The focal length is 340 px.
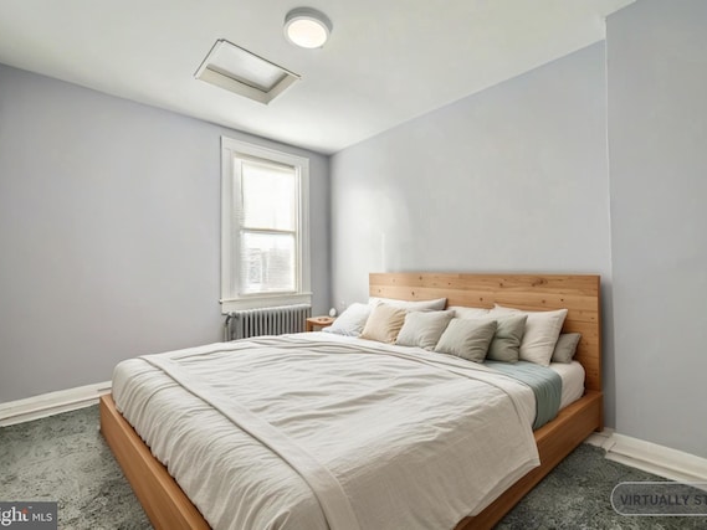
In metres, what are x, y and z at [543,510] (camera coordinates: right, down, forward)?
(0.87, 1.12, 1.53)

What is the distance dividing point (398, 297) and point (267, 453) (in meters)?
2.53

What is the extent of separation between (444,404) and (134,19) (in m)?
2.82

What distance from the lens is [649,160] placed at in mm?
1933

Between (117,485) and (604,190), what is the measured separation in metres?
3.37

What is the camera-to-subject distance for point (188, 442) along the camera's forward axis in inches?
52.9

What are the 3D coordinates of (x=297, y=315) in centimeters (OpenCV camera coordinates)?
(-67, 62, 422)

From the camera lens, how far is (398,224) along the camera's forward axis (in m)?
3.70

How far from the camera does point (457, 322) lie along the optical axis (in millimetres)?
2433

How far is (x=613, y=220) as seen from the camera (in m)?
2.07

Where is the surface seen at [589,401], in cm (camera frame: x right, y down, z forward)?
(148, 85, 208)

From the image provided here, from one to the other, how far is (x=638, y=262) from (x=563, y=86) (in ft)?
4.55

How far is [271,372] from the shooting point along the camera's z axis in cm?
202

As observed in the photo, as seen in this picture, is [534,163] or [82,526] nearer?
[82,526]

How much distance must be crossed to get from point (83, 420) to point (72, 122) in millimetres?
2375

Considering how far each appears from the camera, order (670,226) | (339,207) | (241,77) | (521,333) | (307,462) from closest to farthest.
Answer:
(307,462) < (670,226) < (521,333) < (241,77) < (339,207)

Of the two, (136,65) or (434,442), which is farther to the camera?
(136,65)

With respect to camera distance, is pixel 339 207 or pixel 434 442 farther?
pixel 339 207

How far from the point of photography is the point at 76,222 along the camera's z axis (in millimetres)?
2971

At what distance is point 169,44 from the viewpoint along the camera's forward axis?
240cm

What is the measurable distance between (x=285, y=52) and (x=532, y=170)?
6.66 ft

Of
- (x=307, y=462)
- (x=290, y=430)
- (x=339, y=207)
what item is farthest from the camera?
(x=339, y=207)

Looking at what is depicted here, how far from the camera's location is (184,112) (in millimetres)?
3438
